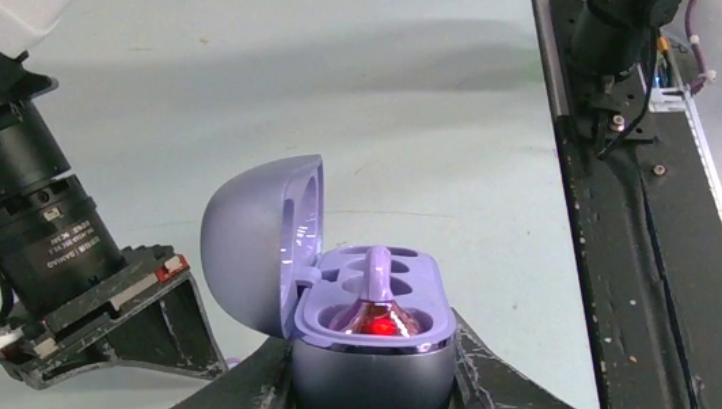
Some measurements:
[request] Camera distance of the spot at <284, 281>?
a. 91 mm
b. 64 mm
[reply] a.
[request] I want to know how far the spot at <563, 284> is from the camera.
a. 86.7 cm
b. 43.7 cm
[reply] b.
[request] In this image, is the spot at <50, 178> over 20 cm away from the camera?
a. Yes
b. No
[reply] a.
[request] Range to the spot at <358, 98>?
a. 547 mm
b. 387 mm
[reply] a.
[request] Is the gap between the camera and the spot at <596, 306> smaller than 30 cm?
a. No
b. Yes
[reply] a.
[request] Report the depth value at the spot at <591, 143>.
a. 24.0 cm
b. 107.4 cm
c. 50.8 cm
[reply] c.
